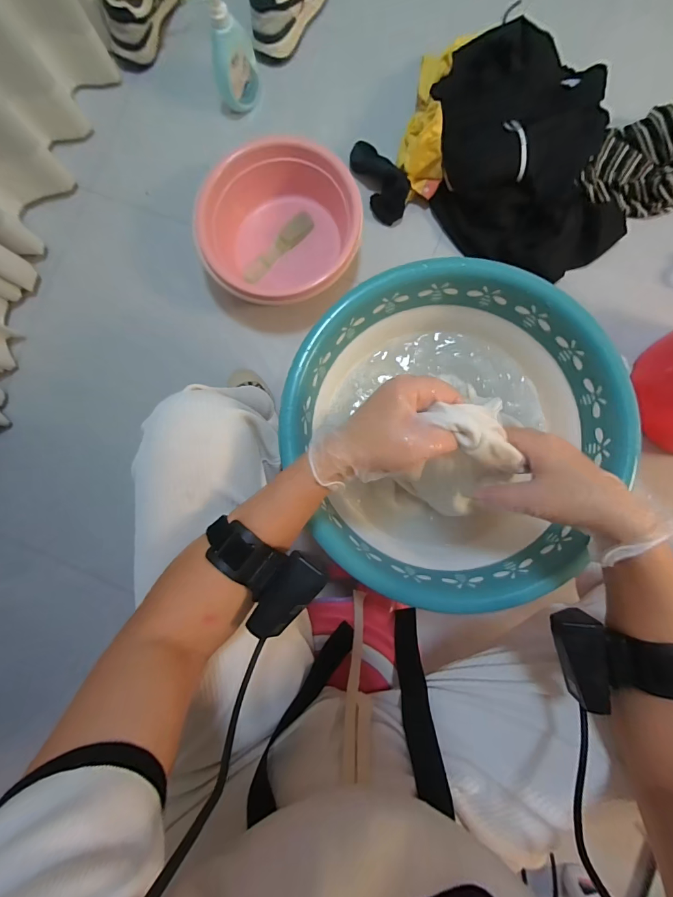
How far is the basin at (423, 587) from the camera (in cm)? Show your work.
Edges: (278, 434), (641, 434)
True size ≈ 44.9 cm
Size in the image = 641 - 278 = 363 px
Focal length ≈ 370 px
Depth = focal length × true size / size in the image = 370 × 44.9 / 363 = 45.8 cm
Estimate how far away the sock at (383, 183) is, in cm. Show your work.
Edges: (359, 140), (399, 220)
True size ≈ 19.4 cm
Size in the image = √((399 - 359)² + (220 - 140)²) = 89 px
Depth = focal length × true size / size in the image = 370 × 19.4 / 89 = 80.7 cm
